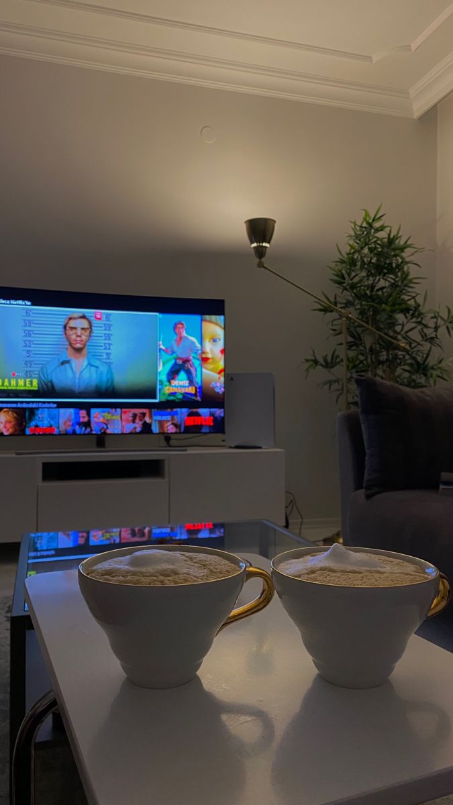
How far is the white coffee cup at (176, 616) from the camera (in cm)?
50.7
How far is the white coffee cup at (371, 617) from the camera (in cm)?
50.9
